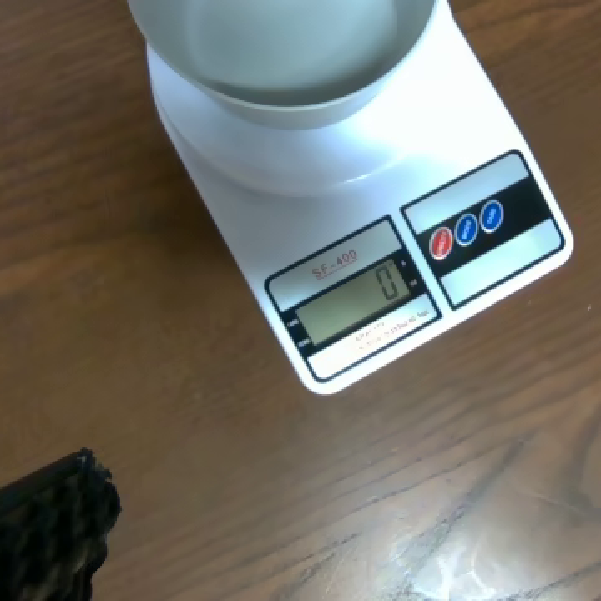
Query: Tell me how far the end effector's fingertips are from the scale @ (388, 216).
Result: 0.179 meters
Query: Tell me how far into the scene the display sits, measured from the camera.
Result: 0.257 meters
